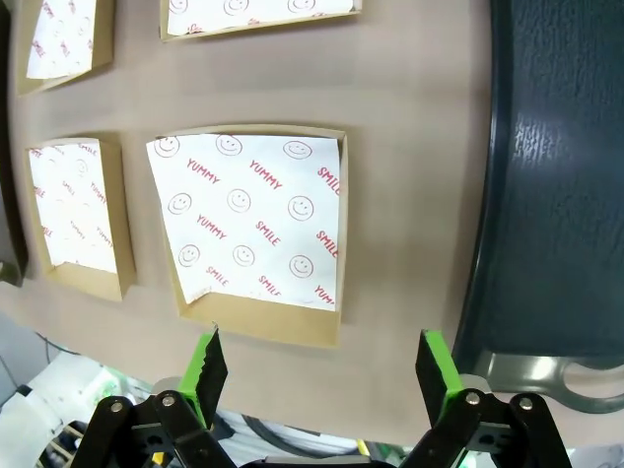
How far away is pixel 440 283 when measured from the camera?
0.762 feet

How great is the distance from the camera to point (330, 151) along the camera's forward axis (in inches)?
8.52

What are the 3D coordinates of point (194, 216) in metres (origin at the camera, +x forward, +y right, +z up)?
(0.248, -0.084, 0.013)

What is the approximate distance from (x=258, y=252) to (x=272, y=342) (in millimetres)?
81

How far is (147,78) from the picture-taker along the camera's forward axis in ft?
0.79

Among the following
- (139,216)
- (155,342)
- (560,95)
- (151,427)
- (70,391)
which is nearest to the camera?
(151,427)

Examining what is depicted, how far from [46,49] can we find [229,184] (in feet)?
0.84

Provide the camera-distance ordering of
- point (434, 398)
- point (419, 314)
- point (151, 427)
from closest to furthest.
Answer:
point (151, 427)
point (434, 398)
point (419, 314)

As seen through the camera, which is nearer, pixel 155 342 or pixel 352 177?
pixel 352 177

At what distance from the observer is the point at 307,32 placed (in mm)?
201

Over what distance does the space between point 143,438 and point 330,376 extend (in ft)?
0.72

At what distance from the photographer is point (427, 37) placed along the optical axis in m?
0.18

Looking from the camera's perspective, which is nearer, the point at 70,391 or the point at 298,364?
the point at 298,364

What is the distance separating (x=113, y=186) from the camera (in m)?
0.26

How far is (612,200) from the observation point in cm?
17.4

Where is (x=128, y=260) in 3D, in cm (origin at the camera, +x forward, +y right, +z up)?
(29.2, -16.4, -2.3)

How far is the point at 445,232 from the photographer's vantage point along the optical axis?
22.0 cm

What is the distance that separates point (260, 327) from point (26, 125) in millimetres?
342

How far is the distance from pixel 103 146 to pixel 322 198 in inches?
6.89

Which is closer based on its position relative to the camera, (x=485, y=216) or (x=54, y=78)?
(x=485, y=216)

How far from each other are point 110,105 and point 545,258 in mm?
351

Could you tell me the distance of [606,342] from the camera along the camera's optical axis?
0.20 m

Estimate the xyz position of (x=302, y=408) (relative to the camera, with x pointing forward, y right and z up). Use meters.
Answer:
(0.307, -0.009, -0.163)
